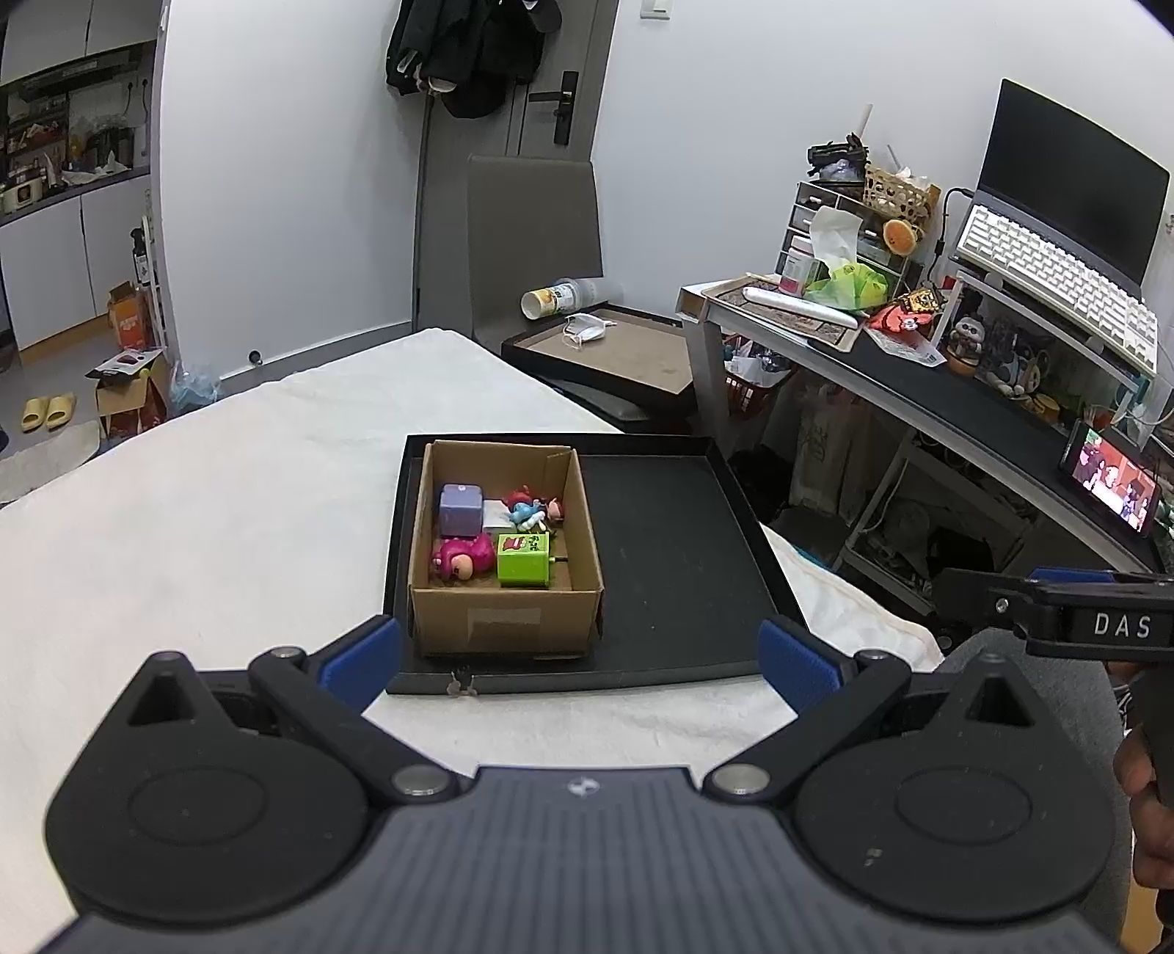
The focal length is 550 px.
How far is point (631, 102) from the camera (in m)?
1.065
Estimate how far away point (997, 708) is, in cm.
6.9
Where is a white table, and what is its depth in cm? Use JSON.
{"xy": [206, 529], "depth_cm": 53.1}
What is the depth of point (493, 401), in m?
0.831
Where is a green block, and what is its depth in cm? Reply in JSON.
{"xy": [523, 558], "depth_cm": 51.1}
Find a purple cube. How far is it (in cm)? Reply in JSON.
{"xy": [463, 509], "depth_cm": 54.5}
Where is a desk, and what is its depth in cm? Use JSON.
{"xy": [954, 397], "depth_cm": 58.1}
